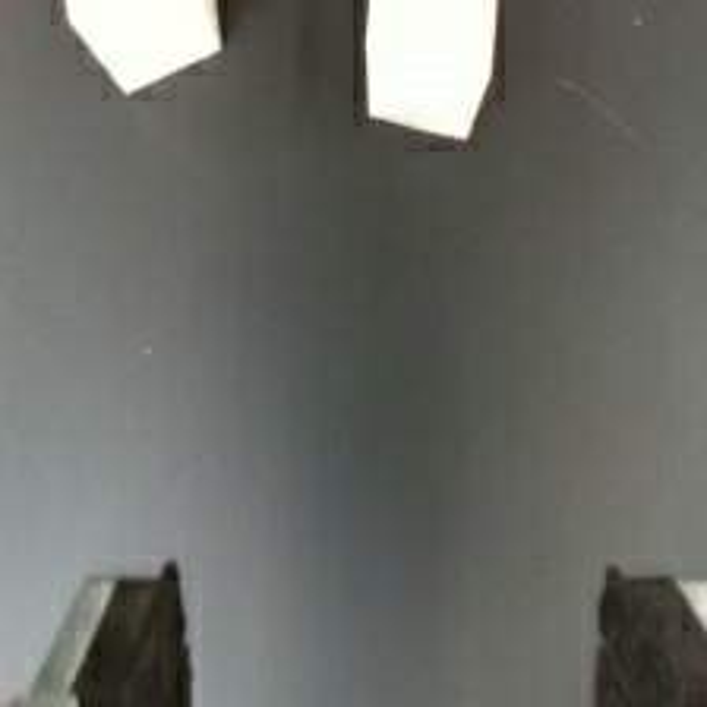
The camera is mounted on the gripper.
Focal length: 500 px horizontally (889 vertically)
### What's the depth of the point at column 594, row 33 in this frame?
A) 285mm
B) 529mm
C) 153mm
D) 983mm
C

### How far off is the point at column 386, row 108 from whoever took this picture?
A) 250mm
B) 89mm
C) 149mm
C

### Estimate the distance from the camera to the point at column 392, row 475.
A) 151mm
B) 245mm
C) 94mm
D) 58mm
A

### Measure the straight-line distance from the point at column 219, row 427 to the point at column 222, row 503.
13mm

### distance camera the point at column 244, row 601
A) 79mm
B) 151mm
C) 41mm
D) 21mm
B

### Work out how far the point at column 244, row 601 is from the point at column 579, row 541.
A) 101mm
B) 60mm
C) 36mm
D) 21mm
A

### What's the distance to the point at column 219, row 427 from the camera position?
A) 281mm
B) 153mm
B

